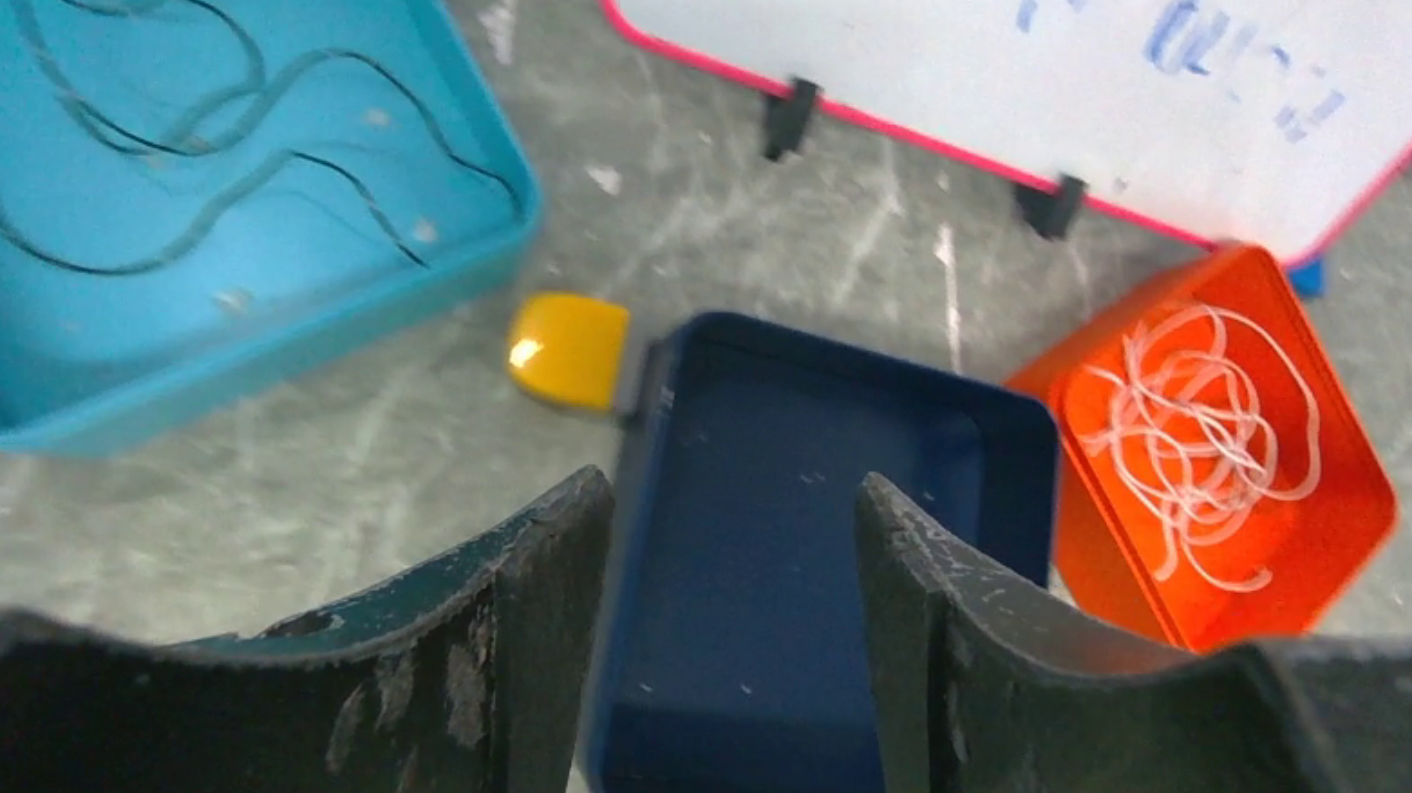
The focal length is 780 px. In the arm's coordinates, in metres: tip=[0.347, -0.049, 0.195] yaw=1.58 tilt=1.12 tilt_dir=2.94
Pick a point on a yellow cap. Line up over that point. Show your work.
Yellow cap: at (570, 326)
Where the gripper would land: (569, 510)
Offset right in the image: about -0.007 m
Offset up in the image: about 0.071 m
Image right, in the arm's axes = (cos(yaw), sin(yaw)) = (cos(1.58), sin(1.58)) = (-0.009, 1.000)
Image up, in the arm's axes = (-sin(yaw), cos(yaw)) = (-1.000, -0.009)
Move = offset right * image right + offset up * image up = -0.007 * (-0.009, 1.000) + 0.071 * (-1.000, -0.009) = (-0.071, -0.008) m
New position = tip + move = (0.347, -0.049) + (-0.071, -0.008) = (0.276, -0.057) m
Distance to move = sqrt((-0.071)^2 + (-0.008)^2) = 0.071 m
Lined up to begin with (within 0.02 m)? 0.071 >= 0.02, so no
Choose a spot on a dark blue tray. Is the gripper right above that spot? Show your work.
Dark blue tray: at (729, 719)
Where the gripper would land: (569, 510)
Offset right in the image: about 0.072 m
Offset up in the image: about -0.087 m
Image right, in the arm's axes = (cos(yaw), sin(yaw)) = (cos(1.58), sin(1.58)) = (-0.009, 1.000)
Image up, in the arm's axes = (-sin(yaw), cos(yaw)) = (-1.000, -0.009)
Move = offset right * image right + offset up * image up = 0.072 * (-0.009, 1.000) + (-0.087) * (-1.000, -0.009) = (0.086, 0.073) m
New position = tip + move = (0.347, -0.049) + (0.086, 0.073) = (0.433, 0.024) m
Distance to move = sqrt(0.086^2 + 0.073^2) = 0.113 m
Lined up (within 0.02 m)? 0.113 >= 0.02, so no
